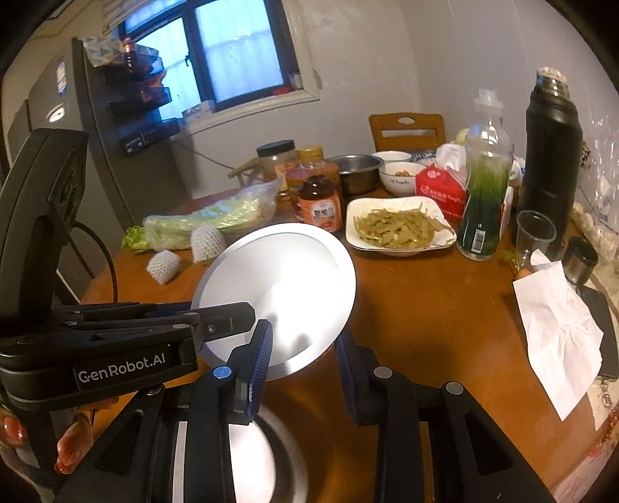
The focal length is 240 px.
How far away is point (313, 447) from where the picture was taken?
0.511 ft

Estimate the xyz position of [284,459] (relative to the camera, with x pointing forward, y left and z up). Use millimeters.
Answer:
(120, 14, -129)

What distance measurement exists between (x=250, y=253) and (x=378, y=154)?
55.0 cm

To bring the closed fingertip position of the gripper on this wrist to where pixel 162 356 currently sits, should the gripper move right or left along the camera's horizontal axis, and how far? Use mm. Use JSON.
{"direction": "left", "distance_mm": 49}

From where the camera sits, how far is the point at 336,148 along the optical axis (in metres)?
1.277

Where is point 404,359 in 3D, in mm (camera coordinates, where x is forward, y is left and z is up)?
(205, -96, -92)

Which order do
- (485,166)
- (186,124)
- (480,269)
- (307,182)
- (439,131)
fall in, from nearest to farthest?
(485,166)
(480,269)
(307,182)
(439,131)
(186,124)

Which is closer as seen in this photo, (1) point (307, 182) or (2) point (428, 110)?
(1) point (307, 182)

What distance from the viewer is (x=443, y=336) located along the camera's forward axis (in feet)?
0.697

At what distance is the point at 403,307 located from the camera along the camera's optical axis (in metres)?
0.256

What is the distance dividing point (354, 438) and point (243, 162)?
143.8cm

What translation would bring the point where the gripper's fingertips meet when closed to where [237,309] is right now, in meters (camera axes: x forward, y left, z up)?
(0.008, 0.042, 0.010)

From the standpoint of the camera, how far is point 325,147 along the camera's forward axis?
4.190 feet

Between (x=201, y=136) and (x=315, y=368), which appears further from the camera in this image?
(x=201, y=136)

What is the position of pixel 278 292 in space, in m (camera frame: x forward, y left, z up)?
(0.177, 0.020, -0.020)

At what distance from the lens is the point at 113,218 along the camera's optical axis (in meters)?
0.750

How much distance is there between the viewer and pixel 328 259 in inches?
5.92

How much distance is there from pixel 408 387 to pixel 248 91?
5.191 feet

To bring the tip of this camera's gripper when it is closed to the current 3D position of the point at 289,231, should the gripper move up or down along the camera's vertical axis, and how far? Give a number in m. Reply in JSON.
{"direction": "up", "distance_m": 0.059}

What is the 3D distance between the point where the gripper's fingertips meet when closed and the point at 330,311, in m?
0.024

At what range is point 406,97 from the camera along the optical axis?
105.7 centimetres

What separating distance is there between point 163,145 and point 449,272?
148.9cm

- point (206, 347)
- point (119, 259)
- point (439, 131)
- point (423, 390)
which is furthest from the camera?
point (439, 131)

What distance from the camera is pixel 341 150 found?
4.210 feet

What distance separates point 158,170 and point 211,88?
2.000 feet

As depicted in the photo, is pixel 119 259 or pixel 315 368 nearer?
pixel 315 368

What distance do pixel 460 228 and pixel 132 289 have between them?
58.9 cm
